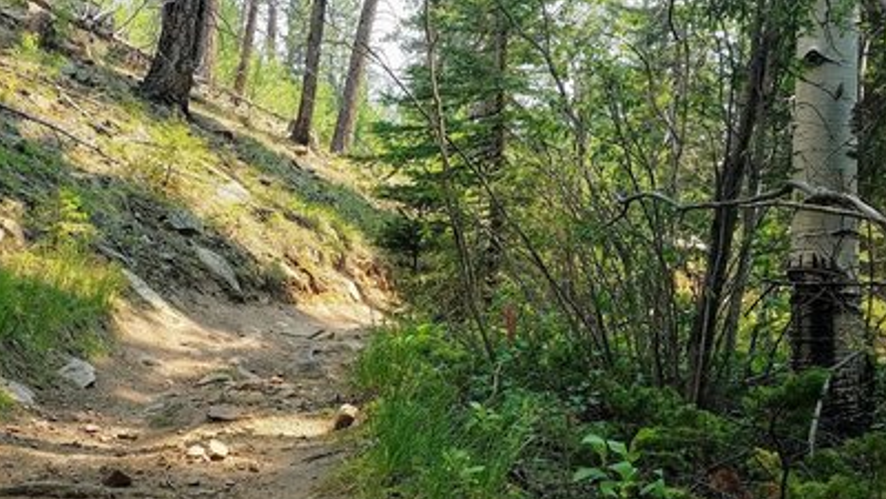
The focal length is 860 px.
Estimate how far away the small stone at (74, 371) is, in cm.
629.7
